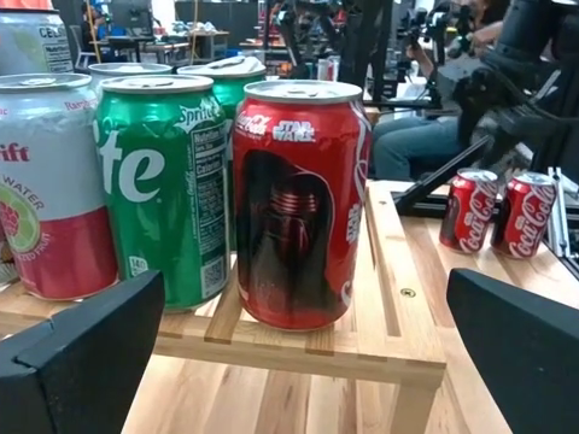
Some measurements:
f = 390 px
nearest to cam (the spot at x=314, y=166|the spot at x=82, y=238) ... the spot at x=314, y=166
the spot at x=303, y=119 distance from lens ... 0.156 m
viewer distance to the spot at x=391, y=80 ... 2.269 m
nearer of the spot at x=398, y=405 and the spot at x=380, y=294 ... the spot at x=398, y=405
